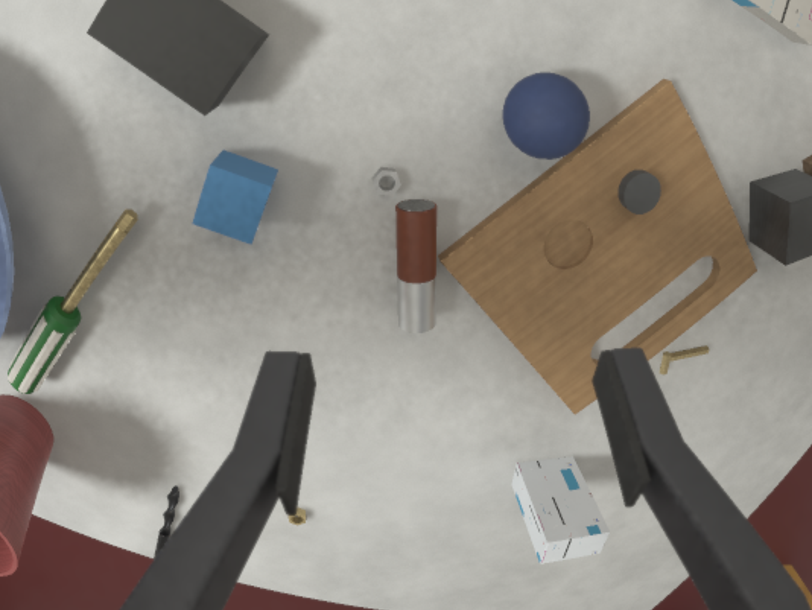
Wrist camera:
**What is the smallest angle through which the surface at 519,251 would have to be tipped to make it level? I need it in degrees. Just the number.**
0

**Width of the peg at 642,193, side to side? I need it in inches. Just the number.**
1

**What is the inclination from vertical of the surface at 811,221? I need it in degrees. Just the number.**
90

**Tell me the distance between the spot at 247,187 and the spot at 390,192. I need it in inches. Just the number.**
3

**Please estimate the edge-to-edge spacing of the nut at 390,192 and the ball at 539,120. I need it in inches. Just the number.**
2

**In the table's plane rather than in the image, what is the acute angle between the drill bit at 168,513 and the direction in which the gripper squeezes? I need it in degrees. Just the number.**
65

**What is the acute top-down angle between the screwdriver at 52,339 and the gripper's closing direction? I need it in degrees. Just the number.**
44

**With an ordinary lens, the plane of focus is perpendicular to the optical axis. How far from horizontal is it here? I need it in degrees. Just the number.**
30

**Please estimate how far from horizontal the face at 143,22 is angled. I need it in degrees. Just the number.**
0

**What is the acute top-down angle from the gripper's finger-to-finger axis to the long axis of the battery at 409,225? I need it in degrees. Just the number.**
90

